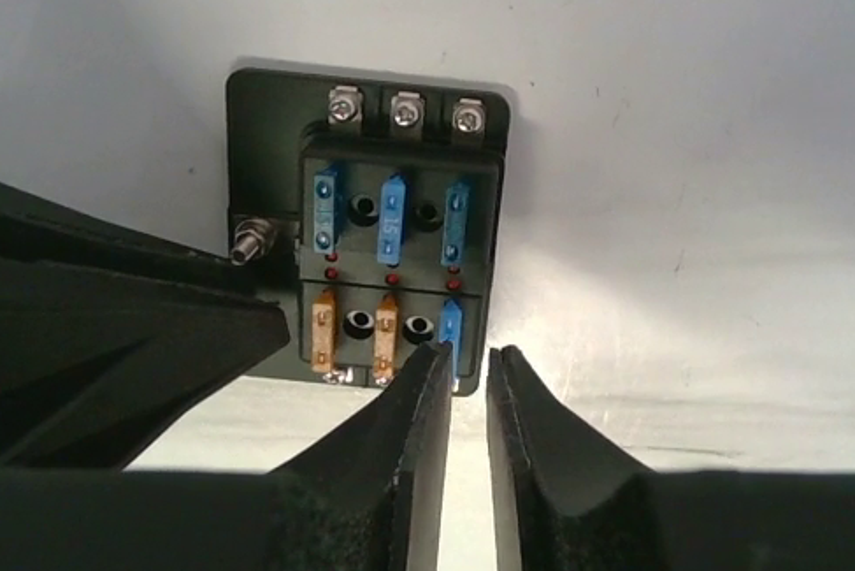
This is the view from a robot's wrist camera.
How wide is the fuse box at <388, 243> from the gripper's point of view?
The breadth of the fuse box at <388, 243> is about 7.1cm.
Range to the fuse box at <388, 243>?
Seen from the camera, the fuse box at <388, 243> lies at a depth of 16.8cm.
